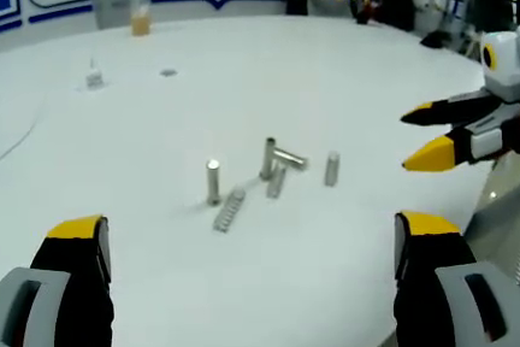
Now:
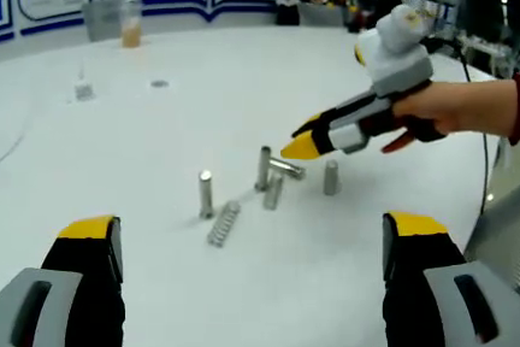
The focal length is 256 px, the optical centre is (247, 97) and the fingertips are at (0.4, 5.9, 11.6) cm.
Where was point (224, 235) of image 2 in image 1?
[229, 221]
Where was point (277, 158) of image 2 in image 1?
[281, 149]
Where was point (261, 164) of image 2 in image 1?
[266, 154]
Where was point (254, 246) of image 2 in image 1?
[257, 232]
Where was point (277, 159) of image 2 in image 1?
[281, 150]
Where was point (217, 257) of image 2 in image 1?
[221, 243]
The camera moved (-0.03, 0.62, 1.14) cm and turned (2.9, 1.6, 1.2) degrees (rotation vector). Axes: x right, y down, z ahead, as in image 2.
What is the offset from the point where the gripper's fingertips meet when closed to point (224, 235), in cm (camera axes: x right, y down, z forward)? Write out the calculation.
Match in image 1: (229, 221)
Lens distortion: too large to triangulate
Depth ≈ 22.4 cm
Right of the camera ≈ -2.3 cm
Down from the camera ≈ 13.5 cm
Offset = (right, down, depth) - fingertips = (-2.3, 13.5, 22.4) - (0.4, 5.9, 11.6) = (-2.7, 7.6, 10.8) cm
Between the fingers? no
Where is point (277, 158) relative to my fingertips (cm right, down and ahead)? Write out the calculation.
Match in image 1: (281, 149)
Lens distortion: small
Corrected for the turn = (281, 149) rotated by (-2.9, -1.6, -1.2) degrees = (275, 162)
Disparity in y = 162 - 158 = 4 px, too small to triangulate
Depth ≈ 33.0 cm
Right of the camera = (x - centre x) * depth / focal length = (277 - 247) * 33.0 / 256 = 3.9 cm
Down from the camera = (y - centre y) * depth / focal length = (158 - 97) * 33.0 / 256 = 7.9 cm
Offset = (right, down, depth) - fingertips = (3.9, 7.9, 33.0) - (0.4, 5.9, 11.6) = (3.5, 2.0, 21.4) cm
Between the fingers? no
